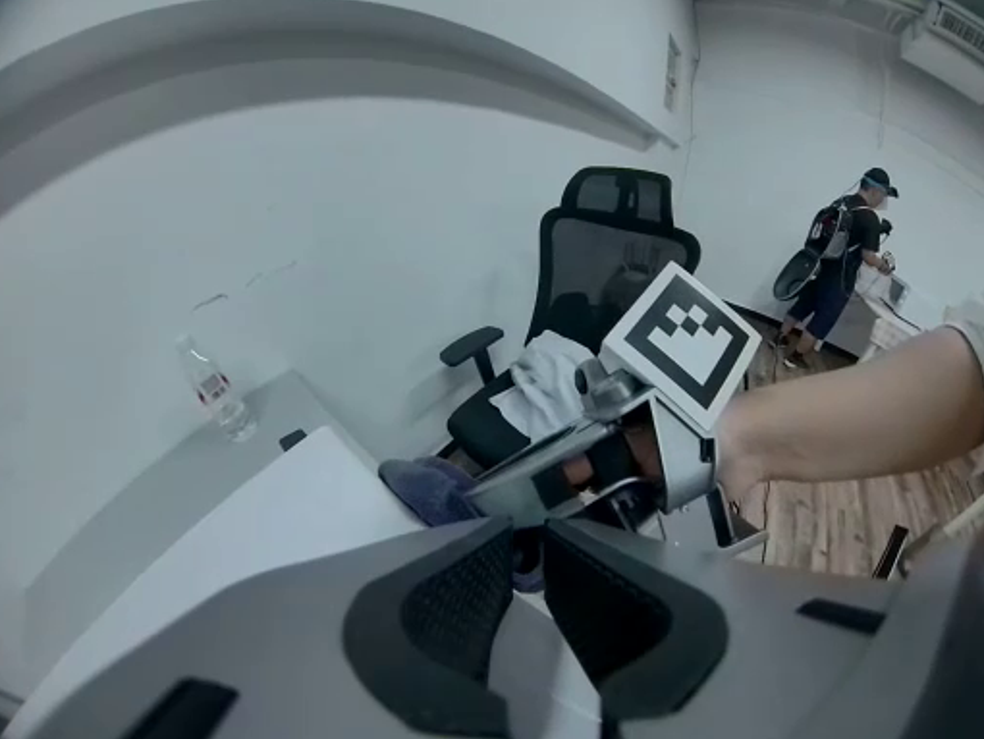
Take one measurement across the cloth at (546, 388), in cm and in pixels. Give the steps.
True span ≈ 35.5 cm
Endpoints: (513, 426), (583, 347)
Apparent span = √((583 − 513)² + (426 − 347)²) = 106 px
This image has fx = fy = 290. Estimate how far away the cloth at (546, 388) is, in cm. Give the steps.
Distance = focal length × true span ÷ apparent span = 290 × 35.5 ÷ 106 = 97.1 cm
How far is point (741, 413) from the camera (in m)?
0.137
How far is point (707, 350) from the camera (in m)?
0.126
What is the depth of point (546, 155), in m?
1.029
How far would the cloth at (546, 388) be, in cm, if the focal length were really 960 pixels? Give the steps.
Distance = focal length × true span ÷ apparent span = 960 × 35.5 ÷ 106 = 321.5 cm
